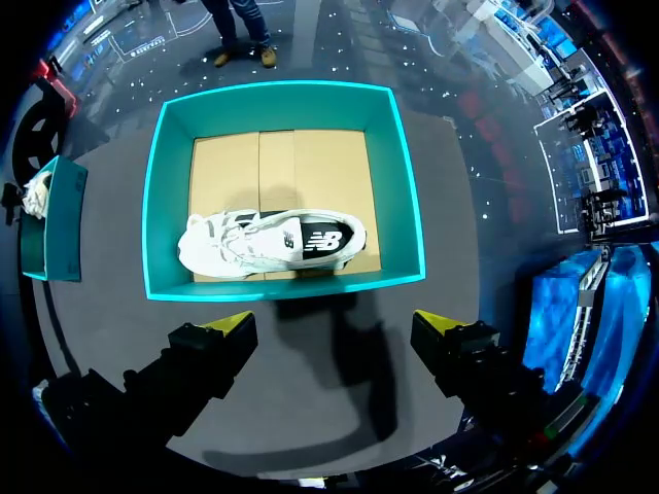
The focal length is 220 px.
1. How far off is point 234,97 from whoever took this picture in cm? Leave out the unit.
26.0
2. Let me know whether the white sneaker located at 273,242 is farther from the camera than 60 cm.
Nope
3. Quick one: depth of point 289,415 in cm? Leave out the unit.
34.1
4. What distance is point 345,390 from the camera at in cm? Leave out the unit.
36.9
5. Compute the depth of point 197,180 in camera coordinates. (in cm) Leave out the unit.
34.7
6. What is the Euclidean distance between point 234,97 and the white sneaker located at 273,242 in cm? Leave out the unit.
23.5
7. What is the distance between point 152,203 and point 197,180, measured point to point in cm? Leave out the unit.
13.9
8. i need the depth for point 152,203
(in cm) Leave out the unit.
22.3
